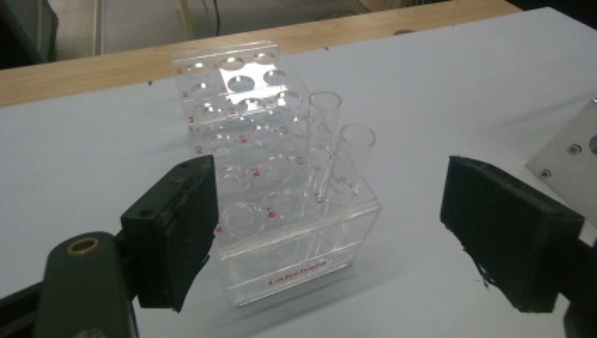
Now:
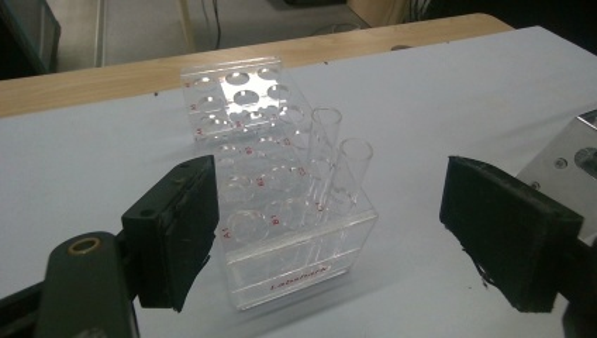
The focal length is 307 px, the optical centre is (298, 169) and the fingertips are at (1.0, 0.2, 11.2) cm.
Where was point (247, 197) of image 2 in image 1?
[242, 189]
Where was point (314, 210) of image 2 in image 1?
[313, 201]
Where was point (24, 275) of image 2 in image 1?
[21, 274]
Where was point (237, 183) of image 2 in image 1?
[232, 174]
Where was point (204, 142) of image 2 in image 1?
[199, 132]
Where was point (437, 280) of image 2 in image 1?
[442, 274]
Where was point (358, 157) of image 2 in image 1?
[359, 143]
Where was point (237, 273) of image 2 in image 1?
[233, 269]
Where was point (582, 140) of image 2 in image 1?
[596, 124]
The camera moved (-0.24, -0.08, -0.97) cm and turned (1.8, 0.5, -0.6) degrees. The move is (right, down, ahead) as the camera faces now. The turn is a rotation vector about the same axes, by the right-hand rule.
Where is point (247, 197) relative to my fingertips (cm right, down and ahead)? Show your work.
Same point in image 1: (242, 189)
Lens distortion: small
Without the rotation = (242, 189) rotated by (-1.8, -0.5, 0.6) degrees = (239, 198)
Disparity in x = 239 - 247 = -8 px, too small to triangulate
Estimated depth ≈ 15.9 cm
Right of the camera = (x - centre x) * depth / focal length = (247 - 298) * 15.9 / 307 = -2.6 cm
Down from the camera = (y - centre y) * depth / focal length = (197 - 169) * 15.9 / 307 = 1.5 cm
Offset = (right, down, depth) - fingertips = (-2.6, 1.5, 15.9) - (1.0, 0.2, 11.2) = (-3.6, 1.3, 4.7) cm
Is that point where the fingertips would close? no
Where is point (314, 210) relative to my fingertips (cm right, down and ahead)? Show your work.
Same point in image 1: (313, 201)
Lens distortion: small
Without the rotation = (313, 201) rotated by (-1.8, -0.5, 0.6) degrees = (310, 211)
Disparity in x = 310 - 314 = -4 px, too small to triangulate
Estimated depth ≈ 15.6 cm
Right of the camera = (x - centre x) * depth / focal length = (314 - 298) * 15.6 / 307 = 0.8 cm
Down from the camera = (y - centre y) * depth / focal length = (210 - 169) * 15.6 / 307 = 2.1 cm
Offset = (right, down, depth) - fingertips = (0.8, 2.1, 15.6) - (1.0, 0.2, 11.2) = (-0.2, 1.9, 4.4) cm
Is that point where the fingertips would close? no
